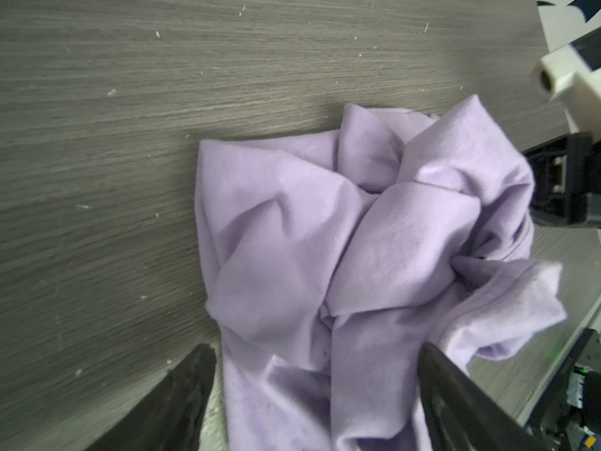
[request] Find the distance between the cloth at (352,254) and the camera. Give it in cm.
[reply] 13.1
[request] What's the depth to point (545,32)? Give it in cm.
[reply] 43.5
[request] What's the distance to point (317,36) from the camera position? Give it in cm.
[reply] 19.3
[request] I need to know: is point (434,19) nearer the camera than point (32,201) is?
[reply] nope
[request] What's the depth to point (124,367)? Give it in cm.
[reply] 12.6
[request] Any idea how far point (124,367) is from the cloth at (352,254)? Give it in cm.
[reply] 12.2
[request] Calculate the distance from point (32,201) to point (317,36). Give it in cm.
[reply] 20.0
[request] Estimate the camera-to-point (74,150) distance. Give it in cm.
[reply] 12.5
